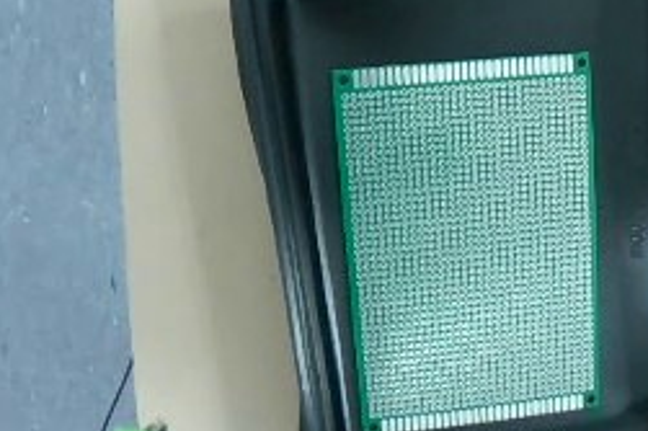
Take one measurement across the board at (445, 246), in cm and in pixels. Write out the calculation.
Actual size ≈ 7.8 cm
Edges: (347, 253), (594, 237)
Size in the image = sqrt((594 - 347)^2 + (253 - 237)^2) = 248 px
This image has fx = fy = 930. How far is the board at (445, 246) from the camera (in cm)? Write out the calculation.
Depth = focal length * actual size / size in the image = 930 * 7.8 / 248 = 29.2 cm
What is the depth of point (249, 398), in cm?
28.9
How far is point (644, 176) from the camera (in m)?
0.292
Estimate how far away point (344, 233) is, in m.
0.281
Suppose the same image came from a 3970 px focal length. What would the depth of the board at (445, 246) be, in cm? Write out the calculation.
Depth = focal length * actual size / size in the image = 3970 * 7.8 / 248 = 124.9 cm
